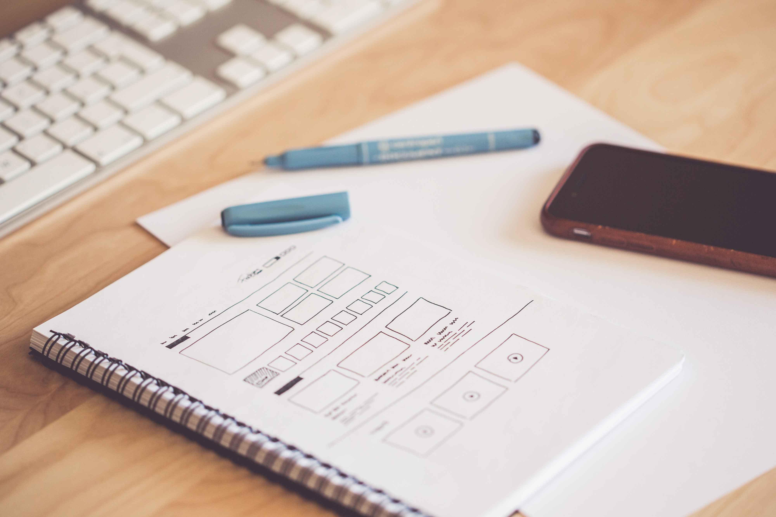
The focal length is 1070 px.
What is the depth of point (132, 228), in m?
0.487
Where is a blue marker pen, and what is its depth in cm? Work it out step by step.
Location: (404, 149)
Opposite edges: (264, 161), (539, 138)
Apparent size = sqrt((539 - 264)**2 + (161 - 138)**2) = 276 px
True size ~ 13.2 cm
Distance = focal length * true size / apparent size = 1070 * 13.2 / 276 = 51.2 cm
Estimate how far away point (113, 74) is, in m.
0.525
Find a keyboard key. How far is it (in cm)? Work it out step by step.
Location: (151, 87)
Opposite edges: (116, 103), (188, 70)
Apparent size = sqrt((188 - 116)**2 + (103 - 70)**2) = 79 px
True size ~ 3.8 cm
Distance = focal length * true size / apparent size = 1070 * 3.8 / 79 = 51.5 cm
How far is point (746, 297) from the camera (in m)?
0.441
